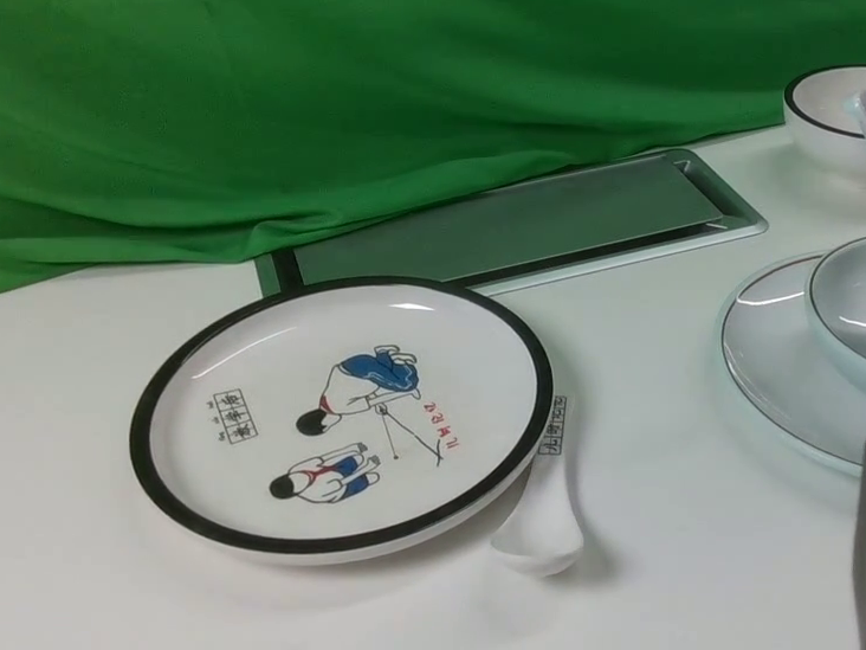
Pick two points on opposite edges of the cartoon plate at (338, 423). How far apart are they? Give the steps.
True size ≈ 18.5 cm
Edge pixels: (136, 475), (550, 368)
Size in the image = √((550 - 136)² + (475 - 368)²) = 428 px
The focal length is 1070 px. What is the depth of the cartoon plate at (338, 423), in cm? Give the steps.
Depth = focal length × true size / size in the image = 1070 × 18.5 / 428 = 46.2 cm
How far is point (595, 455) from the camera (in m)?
0.49
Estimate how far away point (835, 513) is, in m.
0.46
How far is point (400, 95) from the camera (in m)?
0.66
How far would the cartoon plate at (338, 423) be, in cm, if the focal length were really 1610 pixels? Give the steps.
Depth = focal length × true size / size in the image = 1610 × 18.5 / 428 = 69.6 cm
